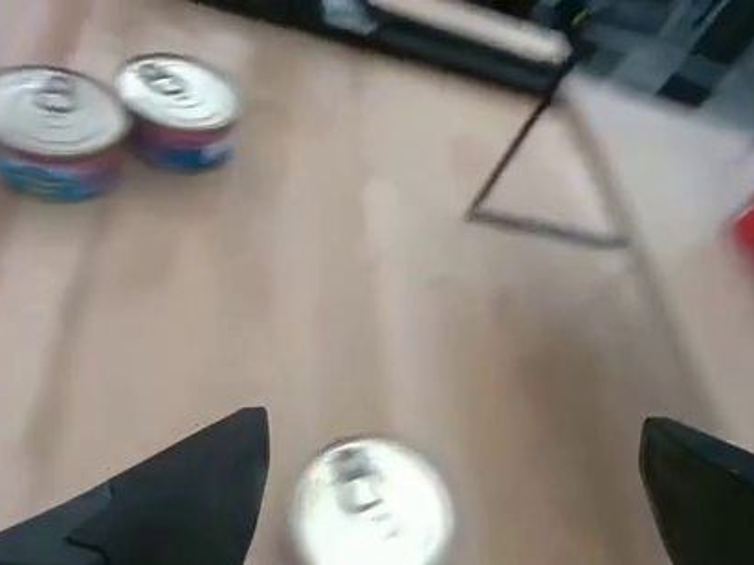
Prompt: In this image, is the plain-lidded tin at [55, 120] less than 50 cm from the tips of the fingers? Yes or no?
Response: Yes.

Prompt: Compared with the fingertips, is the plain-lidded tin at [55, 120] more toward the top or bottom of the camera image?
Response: Top.

